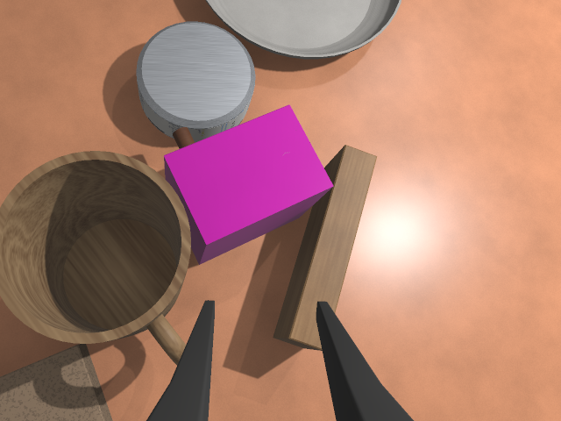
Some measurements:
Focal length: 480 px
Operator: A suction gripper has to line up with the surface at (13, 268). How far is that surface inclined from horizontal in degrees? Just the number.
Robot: 90
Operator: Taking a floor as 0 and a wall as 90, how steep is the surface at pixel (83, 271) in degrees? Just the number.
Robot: 0
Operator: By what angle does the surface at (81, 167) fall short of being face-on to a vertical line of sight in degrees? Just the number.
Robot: 90
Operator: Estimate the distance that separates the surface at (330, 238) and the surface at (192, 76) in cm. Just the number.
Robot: 14.8
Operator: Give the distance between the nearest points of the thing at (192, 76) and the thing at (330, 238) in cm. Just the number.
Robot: 7.3
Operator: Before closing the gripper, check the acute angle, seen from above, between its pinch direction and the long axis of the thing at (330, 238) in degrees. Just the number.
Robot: 72
